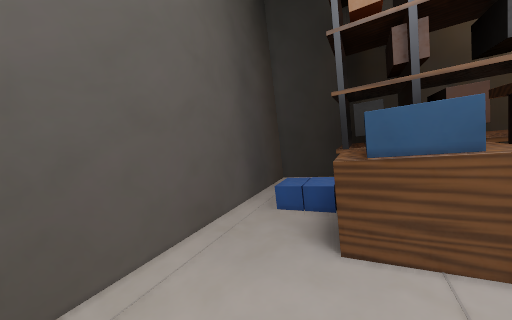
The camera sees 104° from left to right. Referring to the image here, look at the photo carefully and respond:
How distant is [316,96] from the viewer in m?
2.867

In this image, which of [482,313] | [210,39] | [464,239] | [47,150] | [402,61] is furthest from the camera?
[210,39]

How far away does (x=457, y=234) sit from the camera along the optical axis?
2.631 feet

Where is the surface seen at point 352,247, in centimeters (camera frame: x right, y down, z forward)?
(48.3, 43.8, 99.9)

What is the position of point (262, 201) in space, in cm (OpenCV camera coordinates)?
(7.0, 44.4, 213.6)

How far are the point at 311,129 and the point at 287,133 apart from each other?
14.81 inches

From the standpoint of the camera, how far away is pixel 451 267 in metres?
0.826

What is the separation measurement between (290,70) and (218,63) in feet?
4.678

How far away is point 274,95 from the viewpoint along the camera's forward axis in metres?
3.156

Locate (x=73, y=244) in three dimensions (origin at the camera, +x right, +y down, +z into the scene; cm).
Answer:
(-83.3, 38.6, 91.1)

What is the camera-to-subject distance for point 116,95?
111.1 cm

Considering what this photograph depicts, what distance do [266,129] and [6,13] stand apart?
2329 millimetres

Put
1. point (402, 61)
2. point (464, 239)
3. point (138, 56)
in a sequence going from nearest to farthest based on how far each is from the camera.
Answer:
point (464, 239)
point (138, 56)
point (402, 61)

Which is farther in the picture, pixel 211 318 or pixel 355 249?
pixel 355 249

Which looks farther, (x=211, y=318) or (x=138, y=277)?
(x=138, y=277)

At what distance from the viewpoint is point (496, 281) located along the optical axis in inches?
30.22

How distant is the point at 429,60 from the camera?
225.2 centimetres

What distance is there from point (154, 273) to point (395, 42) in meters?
2.263

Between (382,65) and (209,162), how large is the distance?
7.888ft

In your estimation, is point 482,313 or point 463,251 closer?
point 482,313

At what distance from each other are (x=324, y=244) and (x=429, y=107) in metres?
0.851

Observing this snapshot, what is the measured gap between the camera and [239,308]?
2.589 ft

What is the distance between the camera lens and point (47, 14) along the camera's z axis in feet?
2.895
